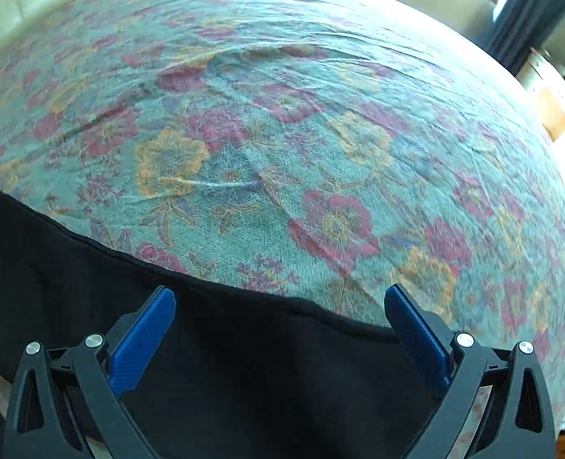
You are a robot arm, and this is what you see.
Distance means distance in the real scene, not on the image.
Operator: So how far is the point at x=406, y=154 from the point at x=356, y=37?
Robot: about 280 mm
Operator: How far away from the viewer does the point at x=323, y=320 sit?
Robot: about 160 mm
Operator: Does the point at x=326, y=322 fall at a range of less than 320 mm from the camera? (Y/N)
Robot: Y
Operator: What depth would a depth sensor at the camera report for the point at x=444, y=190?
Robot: about 226 mm
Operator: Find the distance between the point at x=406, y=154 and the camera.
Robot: about 236 mm
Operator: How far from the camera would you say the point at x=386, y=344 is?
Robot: about 158 mm
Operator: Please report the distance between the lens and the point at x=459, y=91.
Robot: about 336 mm
